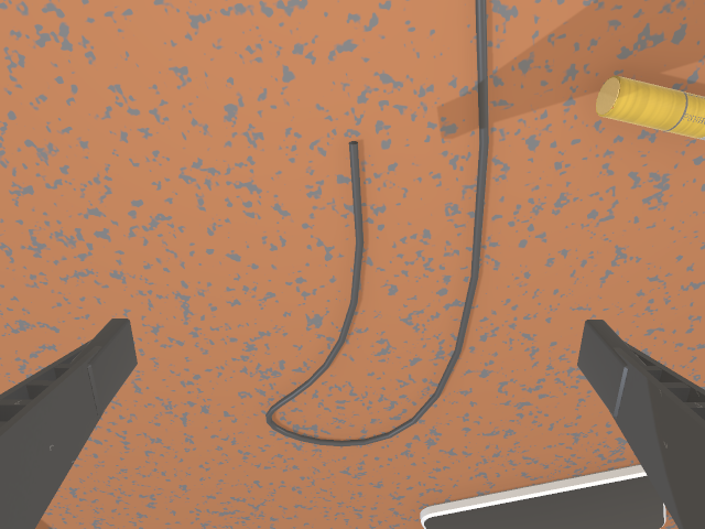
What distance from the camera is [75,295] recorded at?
25.0cm

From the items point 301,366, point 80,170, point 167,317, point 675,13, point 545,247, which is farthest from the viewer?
point 301,366

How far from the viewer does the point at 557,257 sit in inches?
9.33

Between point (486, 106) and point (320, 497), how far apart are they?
28.0cm

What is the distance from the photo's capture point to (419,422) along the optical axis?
1.008ft

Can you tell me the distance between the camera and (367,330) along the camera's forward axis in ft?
0.864

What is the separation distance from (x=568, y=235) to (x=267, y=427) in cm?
19.9

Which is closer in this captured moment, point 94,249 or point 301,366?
point 94,249

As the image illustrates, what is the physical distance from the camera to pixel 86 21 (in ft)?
0.585

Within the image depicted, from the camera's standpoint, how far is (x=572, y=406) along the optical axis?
299mm

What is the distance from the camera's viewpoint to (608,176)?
0.700 feet

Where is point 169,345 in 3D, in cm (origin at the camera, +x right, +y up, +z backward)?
(-9.5, -4.2, -26.9)

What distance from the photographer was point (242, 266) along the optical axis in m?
0.240

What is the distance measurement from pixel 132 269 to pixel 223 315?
0.047 metres

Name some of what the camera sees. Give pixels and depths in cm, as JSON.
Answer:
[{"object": "phone", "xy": [559, 505], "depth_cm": 34.6}, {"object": "battery", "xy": [652, 106], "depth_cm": 18.2}]

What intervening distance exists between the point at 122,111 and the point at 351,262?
0.111 meters

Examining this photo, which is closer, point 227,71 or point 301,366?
point 227,71

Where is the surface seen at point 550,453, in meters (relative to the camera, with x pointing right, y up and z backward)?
(0.123, -0.118, -0.325)
